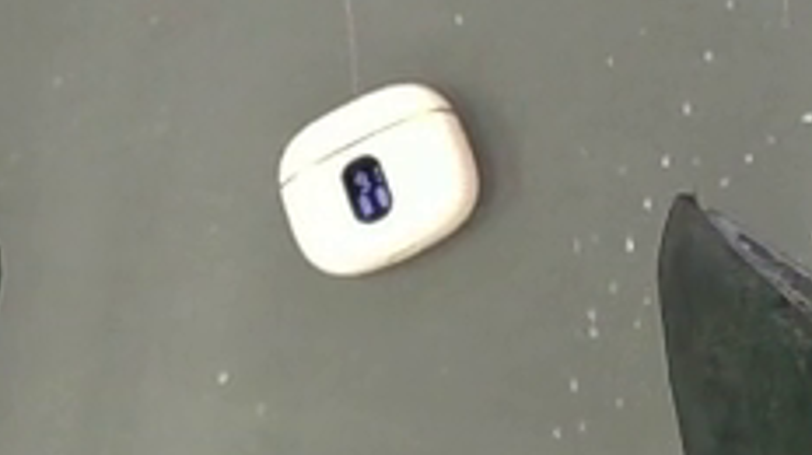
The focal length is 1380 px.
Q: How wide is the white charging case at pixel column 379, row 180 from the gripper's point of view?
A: 53 mm
